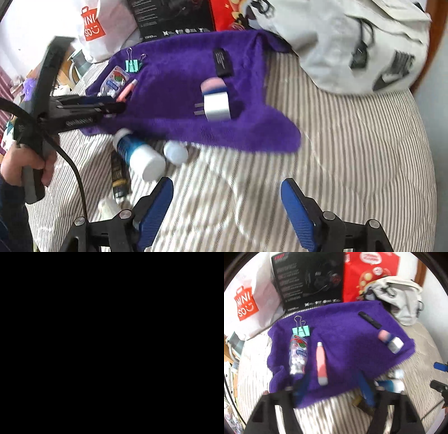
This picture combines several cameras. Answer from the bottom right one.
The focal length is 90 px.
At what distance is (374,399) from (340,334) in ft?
0.55

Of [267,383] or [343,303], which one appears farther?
[343,303]

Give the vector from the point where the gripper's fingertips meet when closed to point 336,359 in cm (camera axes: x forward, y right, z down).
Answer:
(4.3, 0.3, -1.4)

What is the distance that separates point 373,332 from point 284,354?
0.23 m

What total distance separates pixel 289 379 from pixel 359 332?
19.3 cm

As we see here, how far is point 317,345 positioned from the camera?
0.19m

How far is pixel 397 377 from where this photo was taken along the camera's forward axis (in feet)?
0.45

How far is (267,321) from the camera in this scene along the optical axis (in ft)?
0.68

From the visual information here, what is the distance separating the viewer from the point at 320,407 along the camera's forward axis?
13.0cm

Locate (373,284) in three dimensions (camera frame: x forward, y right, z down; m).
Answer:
(0.197, 0.125, -0.208)

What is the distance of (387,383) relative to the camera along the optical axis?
0.394ft

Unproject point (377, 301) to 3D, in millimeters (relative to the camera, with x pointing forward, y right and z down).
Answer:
(237, 148, -164)

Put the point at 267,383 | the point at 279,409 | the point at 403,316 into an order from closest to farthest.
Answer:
1. the point at 279,409
2. the point at 267,383
3. the point at 403,316

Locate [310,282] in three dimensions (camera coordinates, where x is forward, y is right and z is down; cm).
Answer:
(19.4, -7.4, -19.9)

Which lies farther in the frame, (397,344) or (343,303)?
(343,303)

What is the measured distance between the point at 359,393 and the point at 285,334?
220mm

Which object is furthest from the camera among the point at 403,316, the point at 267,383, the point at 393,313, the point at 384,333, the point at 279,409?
the point at 393,313

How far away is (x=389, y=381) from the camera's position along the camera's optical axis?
12.5cm

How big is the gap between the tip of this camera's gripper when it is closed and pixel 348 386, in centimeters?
4.3

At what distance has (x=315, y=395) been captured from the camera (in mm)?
131

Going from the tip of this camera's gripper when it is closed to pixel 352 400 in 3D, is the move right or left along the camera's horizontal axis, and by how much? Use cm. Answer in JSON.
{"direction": "right", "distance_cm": 3.4}

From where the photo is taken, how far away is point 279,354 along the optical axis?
15.3cm

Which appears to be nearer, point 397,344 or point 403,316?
point 397,344

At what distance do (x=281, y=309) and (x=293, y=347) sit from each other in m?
0.20

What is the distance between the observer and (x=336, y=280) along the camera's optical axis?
208 millimetres

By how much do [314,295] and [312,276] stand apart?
70 millimetres

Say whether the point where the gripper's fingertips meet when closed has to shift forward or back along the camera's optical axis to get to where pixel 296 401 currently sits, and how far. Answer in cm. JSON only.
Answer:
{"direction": "back", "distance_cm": 6.7}
